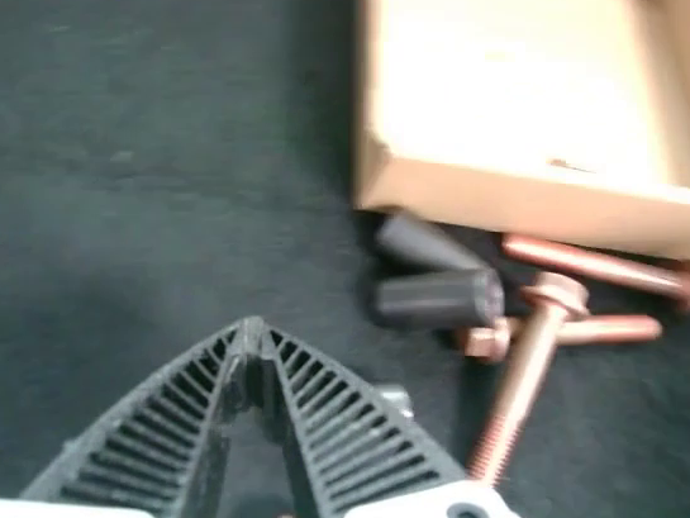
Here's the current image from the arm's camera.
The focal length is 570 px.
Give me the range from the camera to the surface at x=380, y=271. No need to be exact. 19 cm.
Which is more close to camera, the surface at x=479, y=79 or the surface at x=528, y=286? The surface at x=528, y=286.
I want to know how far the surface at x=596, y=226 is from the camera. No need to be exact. 19 cm.
